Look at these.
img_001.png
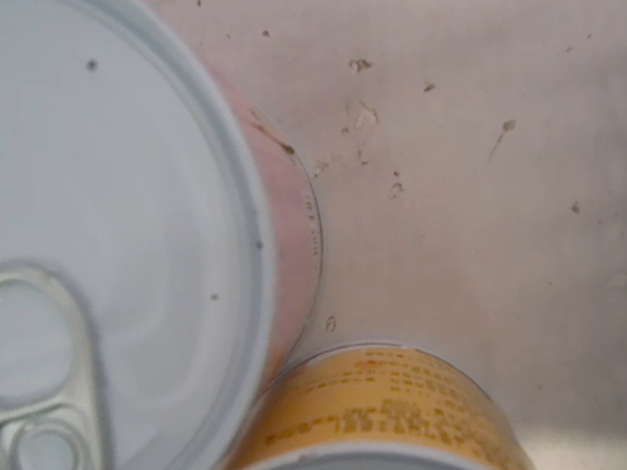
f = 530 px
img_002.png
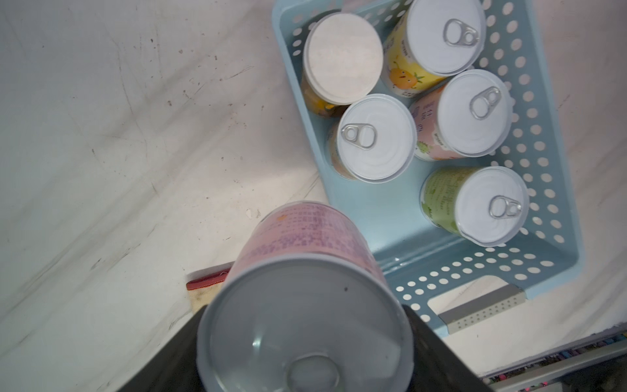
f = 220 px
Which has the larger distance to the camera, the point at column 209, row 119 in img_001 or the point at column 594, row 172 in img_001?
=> The point at column 594, row 172 in img_001
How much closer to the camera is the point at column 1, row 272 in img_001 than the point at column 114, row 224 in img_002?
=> 6.9 inches
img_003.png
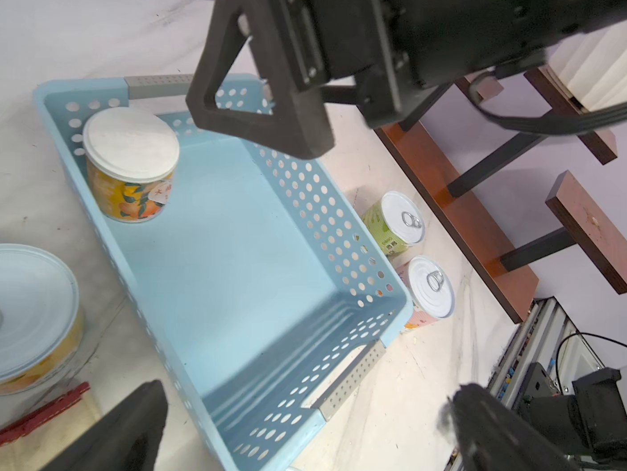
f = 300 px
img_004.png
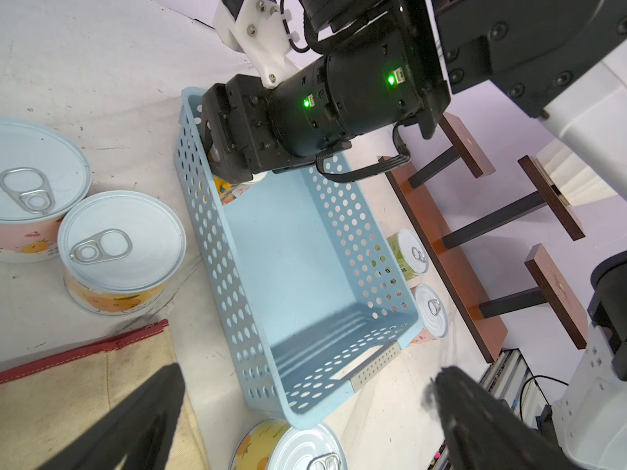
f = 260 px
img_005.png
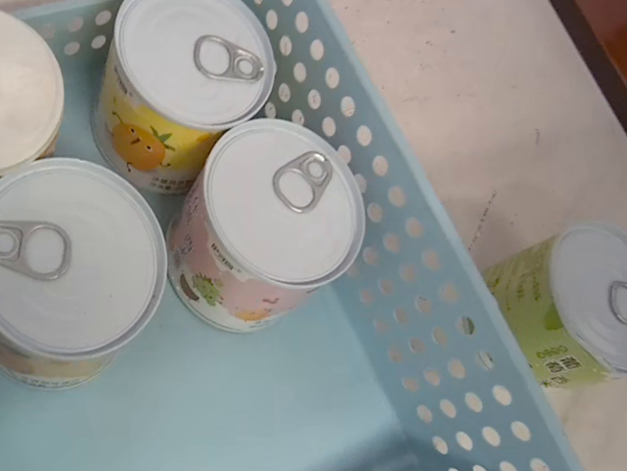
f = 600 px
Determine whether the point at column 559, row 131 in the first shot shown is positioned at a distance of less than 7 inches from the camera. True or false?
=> True
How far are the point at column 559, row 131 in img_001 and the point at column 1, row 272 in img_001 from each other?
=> Around 4.3 inches
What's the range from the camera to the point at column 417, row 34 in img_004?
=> Around 5.4 inches
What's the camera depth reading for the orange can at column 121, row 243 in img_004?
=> Around 7.4 inches
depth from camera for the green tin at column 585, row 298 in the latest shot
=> Around 13.2 inches
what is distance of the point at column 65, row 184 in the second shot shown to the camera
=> Around 9.4 inches
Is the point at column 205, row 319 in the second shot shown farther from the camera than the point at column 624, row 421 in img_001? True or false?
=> False
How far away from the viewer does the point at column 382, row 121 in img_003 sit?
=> Around 4.2 inches
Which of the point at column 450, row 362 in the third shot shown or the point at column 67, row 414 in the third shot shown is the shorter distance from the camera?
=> The point at column 67, row 414 in the third shot shown
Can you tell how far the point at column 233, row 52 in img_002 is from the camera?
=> Around 9.5 inches
